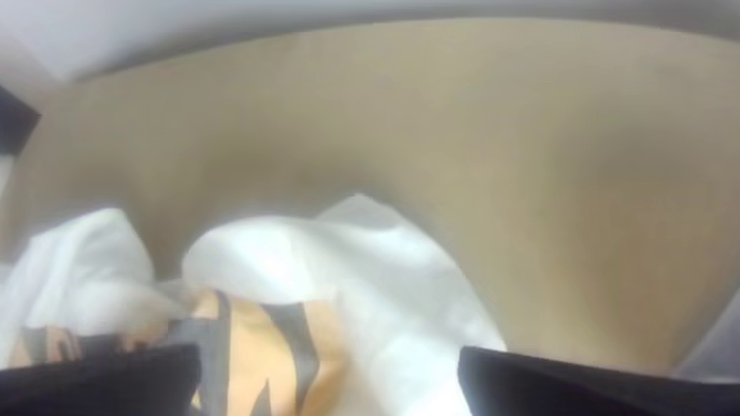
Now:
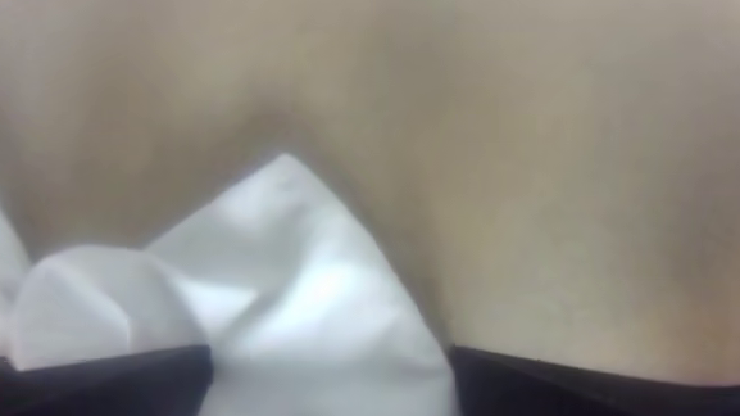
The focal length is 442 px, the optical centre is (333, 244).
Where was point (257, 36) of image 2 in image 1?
[332, 137]
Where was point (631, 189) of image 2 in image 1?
[545, 201]
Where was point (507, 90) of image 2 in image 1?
[474, 160]
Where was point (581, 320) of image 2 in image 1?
[521, 272]
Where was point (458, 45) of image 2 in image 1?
[449, 139]
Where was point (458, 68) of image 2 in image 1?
[448, 151]
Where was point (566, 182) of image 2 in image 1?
[507, 203]
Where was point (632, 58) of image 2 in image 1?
[546, 134]
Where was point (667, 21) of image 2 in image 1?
[570, 109]
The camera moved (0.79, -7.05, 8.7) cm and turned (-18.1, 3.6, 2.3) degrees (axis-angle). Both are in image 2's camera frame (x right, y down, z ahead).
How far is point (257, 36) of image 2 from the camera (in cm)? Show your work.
Same point in image 1: (332, 137)
Lens distortion: too large to triangulate
Depth by eye ≈ 15.7 cm
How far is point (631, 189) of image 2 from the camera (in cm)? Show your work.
Same point in image 1: (545, 201)
Lens distortion: too large to triangulate
Depth by eye ≈ 9.9 cm
